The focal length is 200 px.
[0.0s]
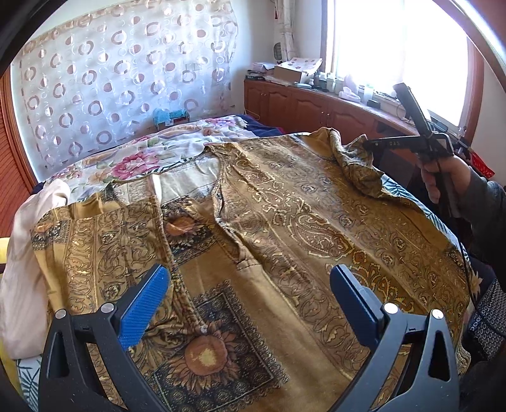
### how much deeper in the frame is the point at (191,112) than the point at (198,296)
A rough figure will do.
153 centimetres

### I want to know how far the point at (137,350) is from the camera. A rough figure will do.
11 centimetres

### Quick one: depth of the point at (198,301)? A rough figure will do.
14 centimetres

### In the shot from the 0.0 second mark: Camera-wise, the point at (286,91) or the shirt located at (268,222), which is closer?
the shirt located at (268,222)

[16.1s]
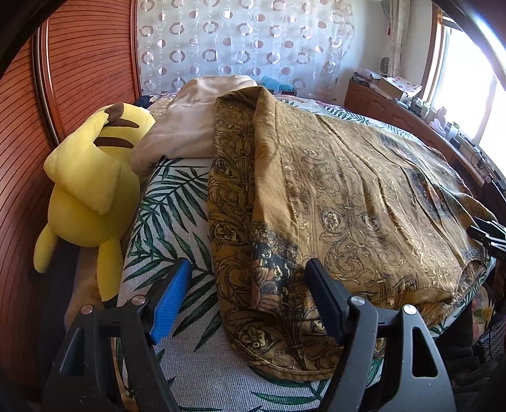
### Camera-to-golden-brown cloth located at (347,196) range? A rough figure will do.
15 centimetres

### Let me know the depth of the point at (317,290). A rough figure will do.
8 centimetres

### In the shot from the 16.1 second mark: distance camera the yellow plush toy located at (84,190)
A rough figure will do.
22 centimetres

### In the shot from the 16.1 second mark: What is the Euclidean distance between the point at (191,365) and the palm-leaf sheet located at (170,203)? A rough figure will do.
12 centimetres

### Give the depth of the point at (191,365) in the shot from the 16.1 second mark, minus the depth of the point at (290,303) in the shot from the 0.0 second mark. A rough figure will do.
-6 centimetres

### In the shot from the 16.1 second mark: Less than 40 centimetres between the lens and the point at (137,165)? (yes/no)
yes

